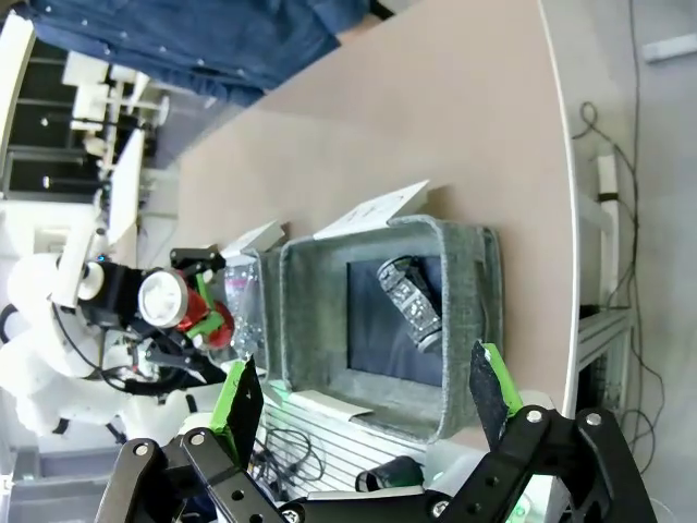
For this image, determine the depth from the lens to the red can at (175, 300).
343 millimeters

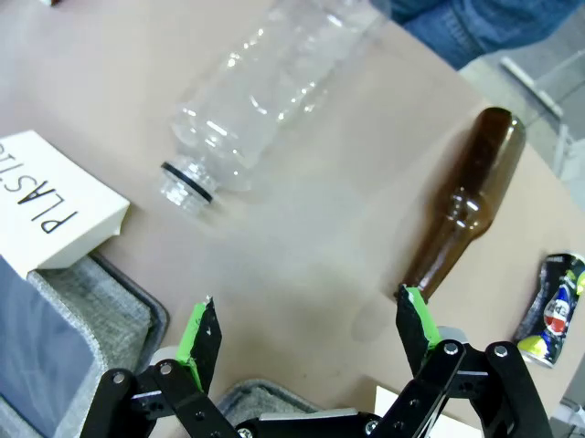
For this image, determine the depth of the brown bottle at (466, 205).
225 millimeters

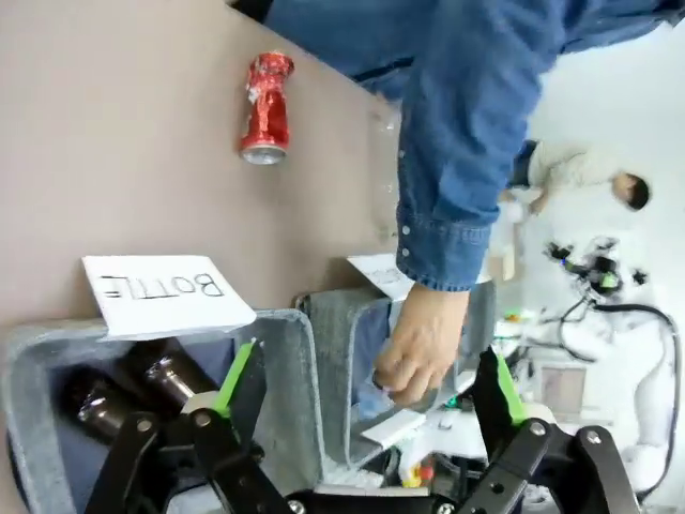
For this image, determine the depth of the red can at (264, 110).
408 millimeters

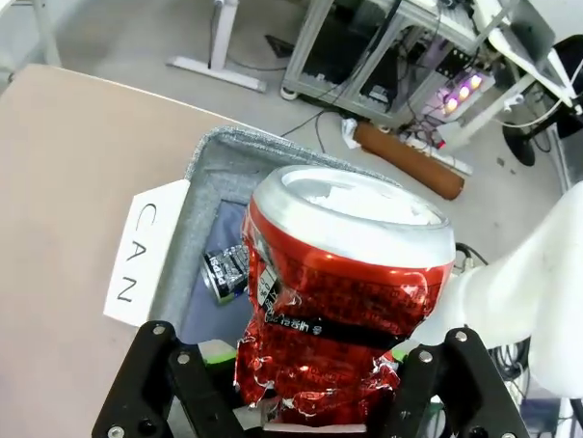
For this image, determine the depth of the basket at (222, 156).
346 millimeters

